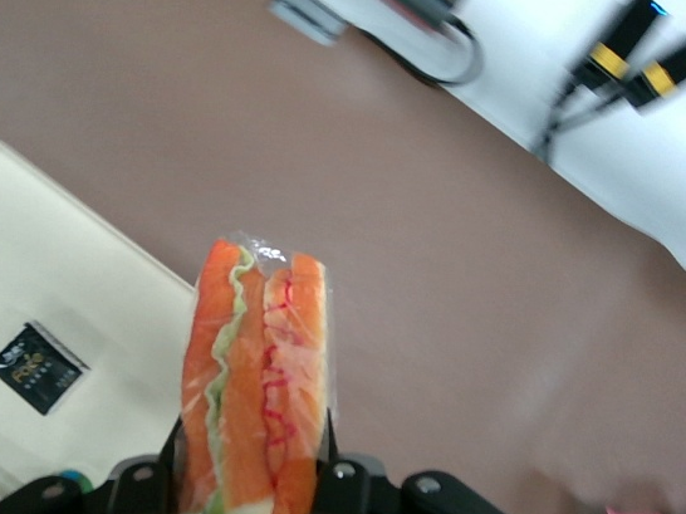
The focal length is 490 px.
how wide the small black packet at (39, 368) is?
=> 2.6 in
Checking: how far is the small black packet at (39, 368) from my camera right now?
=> 17.3 in
